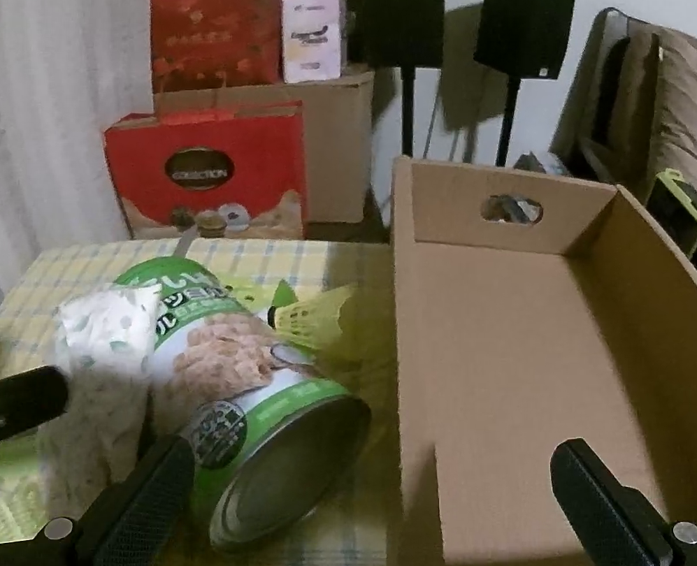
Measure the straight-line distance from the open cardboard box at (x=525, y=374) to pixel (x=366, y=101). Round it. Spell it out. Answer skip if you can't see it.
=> fifty-five centimetres
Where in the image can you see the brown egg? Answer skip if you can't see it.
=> skip
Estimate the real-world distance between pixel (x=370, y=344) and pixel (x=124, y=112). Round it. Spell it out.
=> sixty-two centimetres
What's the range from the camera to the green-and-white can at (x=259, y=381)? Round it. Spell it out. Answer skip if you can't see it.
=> seventeen centimetres
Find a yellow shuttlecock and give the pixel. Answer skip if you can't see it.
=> (x=307, y=318)
